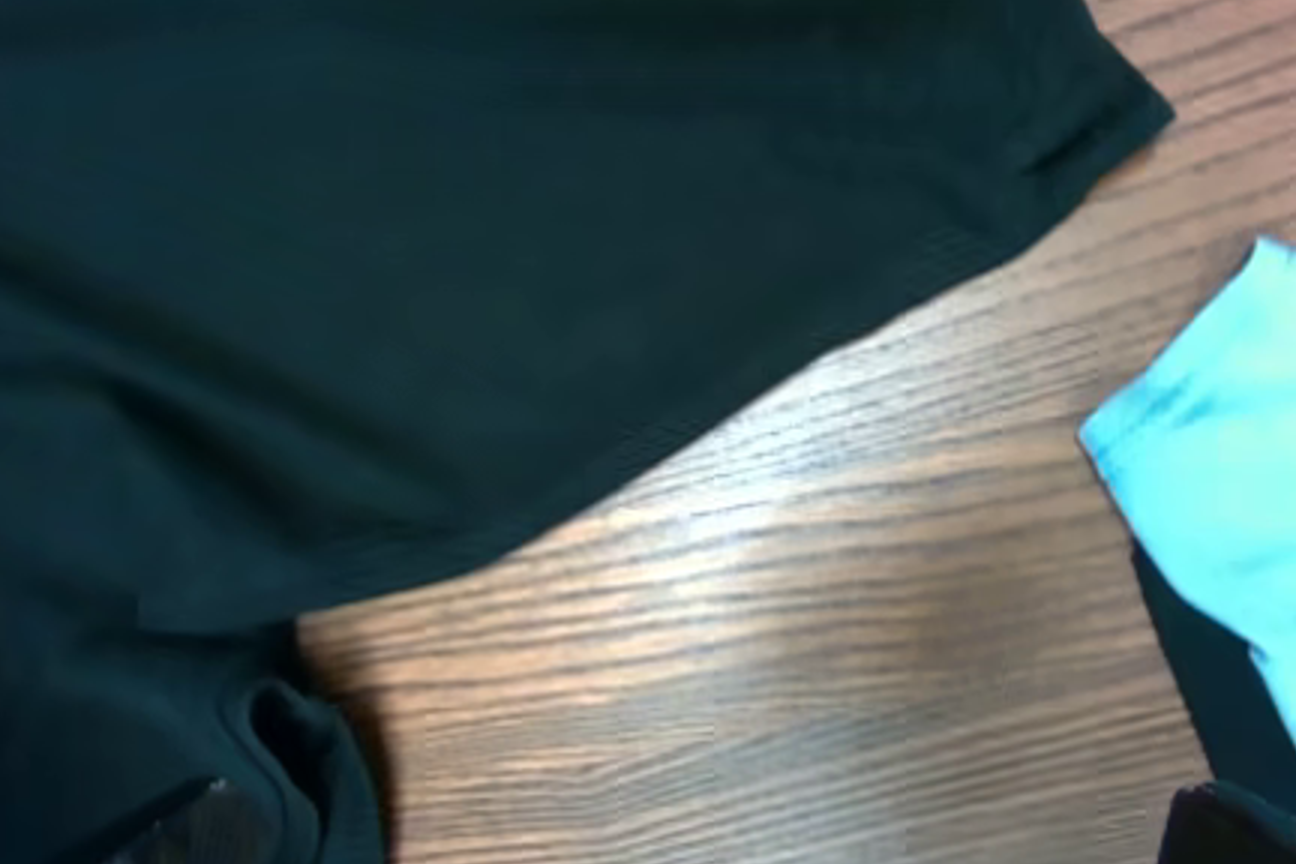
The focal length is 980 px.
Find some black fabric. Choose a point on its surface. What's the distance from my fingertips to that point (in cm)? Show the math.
Where the fingertips would meet: pixel (703, 833), depth ≈ 9.5 cm
Black fabric: pixel (1249, 751), depth ≈ 26.3 cm
Forward = object depth - fingertip depth = 26.3 - 9.5 = 16.8 cm
Right of the fingertips ≈ 14.8 cm
Down from the fingertips ≈ 4.0 cm
Distance = √(forward² + right² + down²) = √(16.8² + 14.8² + 4.0²) = 22.7 cm
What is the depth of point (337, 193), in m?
0.306
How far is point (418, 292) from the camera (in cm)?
30.2
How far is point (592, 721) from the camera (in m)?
0.297
